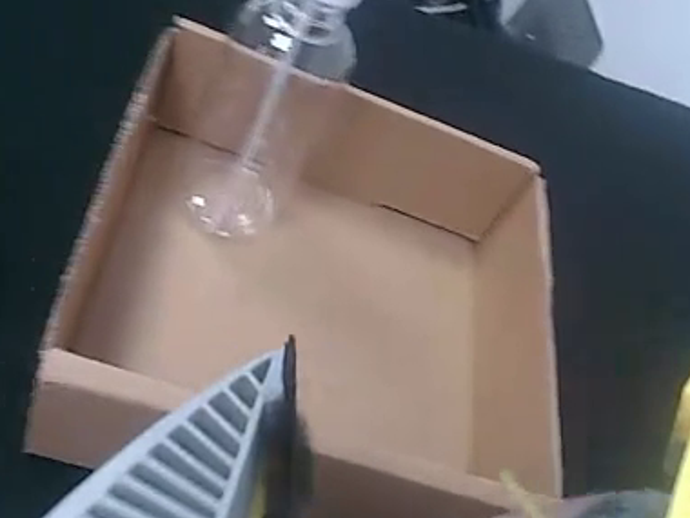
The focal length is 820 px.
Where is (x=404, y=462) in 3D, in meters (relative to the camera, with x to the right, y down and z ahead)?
(0.017, 0.059, 0.239)

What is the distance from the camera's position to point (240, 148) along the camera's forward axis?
302 mm

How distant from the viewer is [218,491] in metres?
0.097

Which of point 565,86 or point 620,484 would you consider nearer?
point 620,484

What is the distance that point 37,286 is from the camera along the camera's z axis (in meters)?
0.280

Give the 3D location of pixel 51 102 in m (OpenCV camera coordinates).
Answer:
(-0.114, -0.061, 0.330)

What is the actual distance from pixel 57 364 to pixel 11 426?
45mm

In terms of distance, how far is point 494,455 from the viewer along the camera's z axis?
0.970ft

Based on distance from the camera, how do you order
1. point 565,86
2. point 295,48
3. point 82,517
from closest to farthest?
point 82,517 → point 295,48 → point 565,86

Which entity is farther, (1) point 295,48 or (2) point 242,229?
(2) point 242,229

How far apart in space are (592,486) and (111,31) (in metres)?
0.277

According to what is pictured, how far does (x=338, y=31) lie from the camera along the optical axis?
10.47 inches

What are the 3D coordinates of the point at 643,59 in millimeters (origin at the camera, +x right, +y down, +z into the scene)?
(387, -259, 1053)

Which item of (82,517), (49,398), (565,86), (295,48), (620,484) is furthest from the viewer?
(565,86)

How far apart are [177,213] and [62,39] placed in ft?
0.313

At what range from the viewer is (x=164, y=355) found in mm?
284

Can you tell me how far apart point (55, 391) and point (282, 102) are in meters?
0.119

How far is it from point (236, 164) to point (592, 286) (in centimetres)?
18.5

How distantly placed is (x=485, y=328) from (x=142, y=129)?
0.156 meters

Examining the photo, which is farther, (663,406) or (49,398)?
(663,406)

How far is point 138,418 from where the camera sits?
227mm

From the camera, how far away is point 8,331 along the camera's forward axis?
0.874 ft

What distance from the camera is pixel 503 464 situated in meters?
0.288
